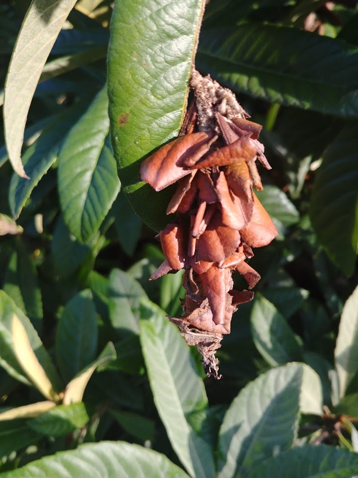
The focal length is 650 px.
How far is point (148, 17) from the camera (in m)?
0.166
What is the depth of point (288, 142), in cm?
31.5
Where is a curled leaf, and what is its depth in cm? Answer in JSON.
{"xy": [174, 159], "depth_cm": 16.0}
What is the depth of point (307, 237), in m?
0.332
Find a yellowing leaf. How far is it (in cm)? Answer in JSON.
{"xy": [30, 361], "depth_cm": 27.2}
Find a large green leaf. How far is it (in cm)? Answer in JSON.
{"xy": [87, 171], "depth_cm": 24.1}
